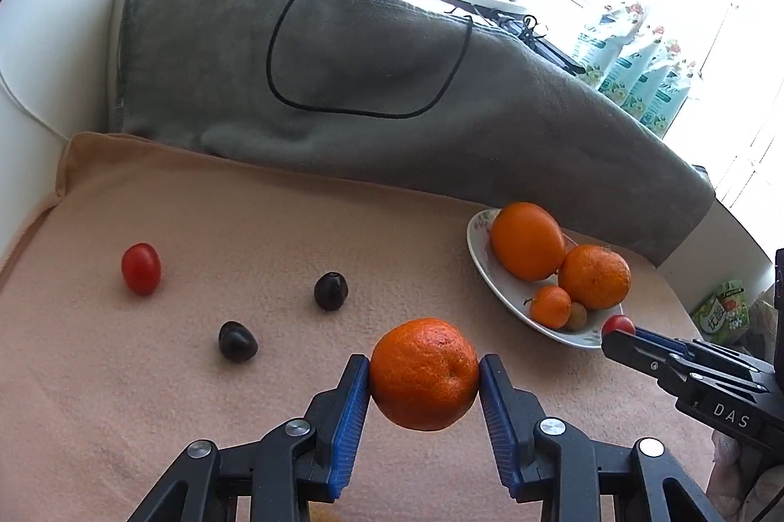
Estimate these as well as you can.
**Question:** How wide is the tangerine at [424, 363] where the fingers would close on it?
a: 7.8 cm b: 35.5 cm c: 3.7 cm d: 16.7 cm
**Answer:** c: 3.7 cm

**Question:** Is the red cherry tomato at [139, 264] or the grey towel at [515, 130] the nearer one?
a: the grey towel b: the red cherry tomato
**Answer:** b: the red cherry tomato

